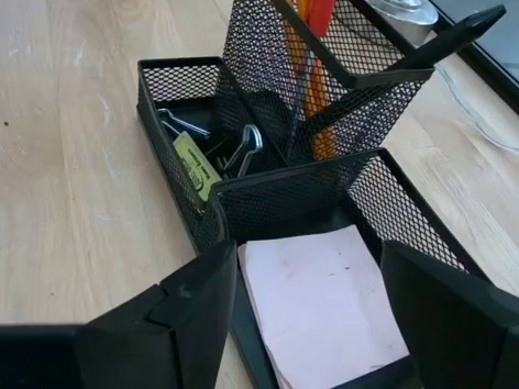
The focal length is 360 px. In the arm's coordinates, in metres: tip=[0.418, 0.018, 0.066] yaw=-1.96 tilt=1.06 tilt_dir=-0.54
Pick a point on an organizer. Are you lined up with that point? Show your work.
Organizer: at (310, 198)
Going straight down, the gripper lands at: (257, 328)
Error right in the image ≈ 0.024 m
Error up in the image ≈ 0.068 m
Image right, in the arm's axes = (cos(yaw), sin(yaw)) = (cos(-1.96), sin(-1.96)) = (-0.379, -0.925)
Image up, in the arm's axes = (-sin(yaw), cos(yaw)) = (0.925, -0.379)
Move = error right × image right + error up × image up = 0.024 × (-0.379, -0.925) + 0.068 × (0.925, -0.379) = (0.054, -0.048) m
Target = tip + move = (0.418, 0.018) + (0.054, -0.048) = (0.472, -0.030) m
Distance to move = √(0.054² + (-0.048)²) = 0.072 m
Lined up (within 0.02 m)? 0.072 ≥ 0.02, so no
